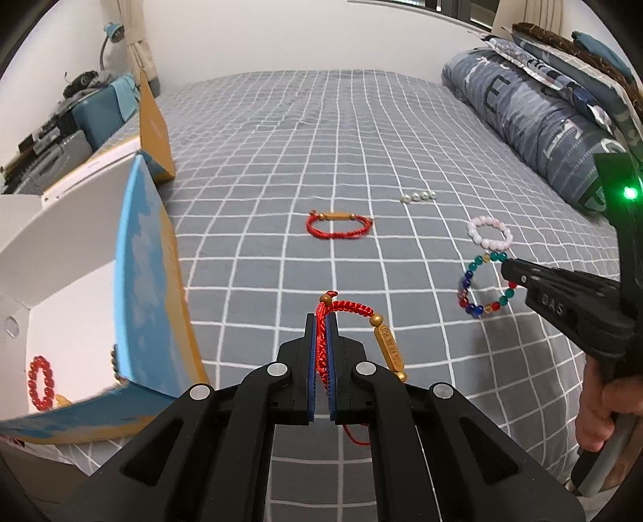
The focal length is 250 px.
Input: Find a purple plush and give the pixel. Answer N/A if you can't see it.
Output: N/A
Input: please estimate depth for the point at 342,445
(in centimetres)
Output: 14.0
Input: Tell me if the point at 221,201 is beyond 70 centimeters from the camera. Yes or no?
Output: no
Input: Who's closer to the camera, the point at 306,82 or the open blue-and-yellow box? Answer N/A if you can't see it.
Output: open blue-and-yellow box
